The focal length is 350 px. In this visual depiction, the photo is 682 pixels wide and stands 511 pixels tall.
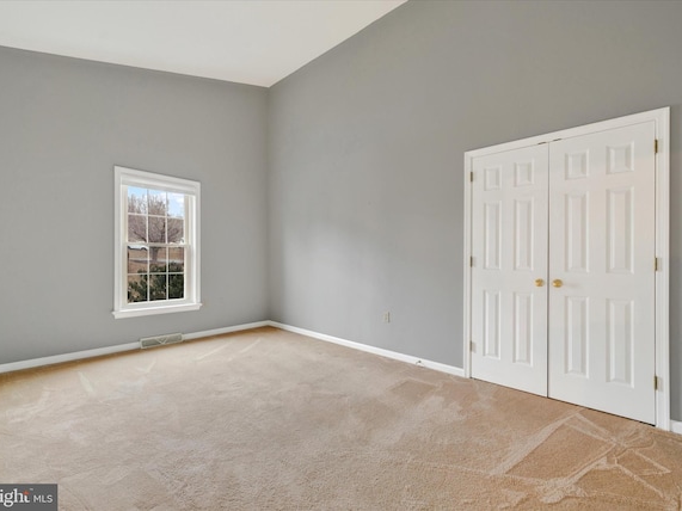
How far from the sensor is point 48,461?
2.15 metres

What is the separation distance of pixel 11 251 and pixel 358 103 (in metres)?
4.13

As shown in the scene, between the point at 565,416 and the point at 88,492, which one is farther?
the point at 565,416

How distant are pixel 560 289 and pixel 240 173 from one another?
462cm

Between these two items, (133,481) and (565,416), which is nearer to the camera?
(133,481)

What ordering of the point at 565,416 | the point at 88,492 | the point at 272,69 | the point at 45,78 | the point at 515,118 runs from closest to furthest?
the point at 88,492
the point at 565,416
the point at 515,118
the point at 45,78
the point at 272,69

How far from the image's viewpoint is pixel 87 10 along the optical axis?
340 centimetres

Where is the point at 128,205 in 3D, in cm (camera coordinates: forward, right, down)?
(464, -270, -63)

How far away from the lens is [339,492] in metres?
1.81

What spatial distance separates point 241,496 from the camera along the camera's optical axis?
1807 millimetres

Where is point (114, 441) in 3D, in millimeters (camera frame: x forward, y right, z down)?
(2384, -1476, 1212)

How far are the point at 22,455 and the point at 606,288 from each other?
405 cm

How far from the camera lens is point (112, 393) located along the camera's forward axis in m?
3.21

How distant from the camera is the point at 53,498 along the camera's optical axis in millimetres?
1823

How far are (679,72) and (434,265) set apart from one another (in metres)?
2.33

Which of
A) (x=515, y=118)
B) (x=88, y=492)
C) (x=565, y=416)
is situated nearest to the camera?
(x=88, y=492)

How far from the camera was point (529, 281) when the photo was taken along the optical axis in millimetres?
3002

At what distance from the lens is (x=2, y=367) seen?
379 cm

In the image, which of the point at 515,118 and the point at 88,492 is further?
the point at 515,118

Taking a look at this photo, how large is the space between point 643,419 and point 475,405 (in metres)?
1.12

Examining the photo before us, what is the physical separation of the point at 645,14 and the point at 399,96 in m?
2.16

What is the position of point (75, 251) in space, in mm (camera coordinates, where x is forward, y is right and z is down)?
(4203, -3027, -50)

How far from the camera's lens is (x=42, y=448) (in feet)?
7.57
